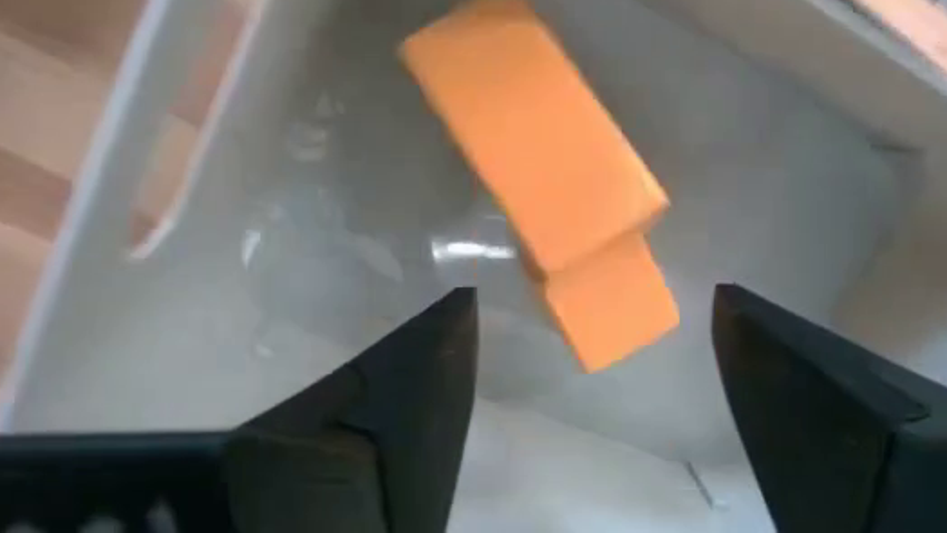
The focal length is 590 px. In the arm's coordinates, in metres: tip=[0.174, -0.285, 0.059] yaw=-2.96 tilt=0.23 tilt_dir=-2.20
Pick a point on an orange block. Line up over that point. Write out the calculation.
Orange block: pixel (577, 190)
Where the gripper would land: (567, 258)
Error right in the image ≈ 0.002 m
Error up in the image ≈ 0.016 m
Image right, in the arm's axes = (cos(yaw), sin(yaw)) = (cos(-2.96), sin(-2.96)) = (-0.984, -0.181)
Image up, in the arm's axes = (-sin(yaw), cos(yaw)) = (0.181, -0.984)
Move = error right · image right + error up · image up = 0.002 · (-0.984, -0.181) + 0.016 · (0.181, -0.984) = (0.001, -0.016) m
New position = tip + move = (0.174, -0.285) + (0.001, -0.016) = (0.175, -0.301) m
Length of the move = √(0.001² + (-0.016)²) = 0.016 m
Lined up to begin with (within 0.02 m)? 0.016 < 0.02, so yes
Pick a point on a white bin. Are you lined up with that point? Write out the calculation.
White bin: pixel (915, 223)
Where the gripper would land: (567, 258)
Error right in the image ≈ 0.118 m
Error up in the image ≈ -0.001 m
Image right, in the arm's axes = (cos(yaw), sin(yaw)) = (cos(-2.96), sin(-2.96)) = (-0.984, -0.181)
Image up, in the arm's axes = (-sin(yaw), cos(yaw)) = (0.181, -0.984)
Move = error right · image right + error up · image up = 0.118 · (-0.984, -0.181) + (-0.001) · (0.181, -0.984) = (-0.116, -0.020) m
New position = tip + move = (0.174, -0.285) + (-0.116, -0.020) = (0.058, -0.305) m
Length of the move = √((-0.116)² + (-0.020)²) = 0.118 m
Lined up (within 0.02 m)? 0.118 ≥ 0.02, so no
